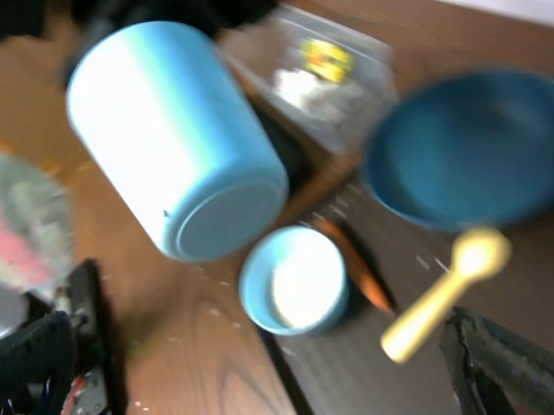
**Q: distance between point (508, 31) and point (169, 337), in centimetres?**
Looks like 61 centimetres.

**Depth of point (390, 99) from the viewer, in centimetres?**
Depth: 50 centimetres.

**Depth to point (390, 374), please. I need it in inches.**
Around 14 inches.

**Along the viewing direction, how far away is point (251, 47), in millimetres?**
Looks like 690 millimetres.

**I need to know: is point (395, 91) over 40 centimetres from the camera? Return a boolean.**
True

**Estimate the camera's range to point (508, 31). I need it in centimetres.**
Roughly 50 centimetres.

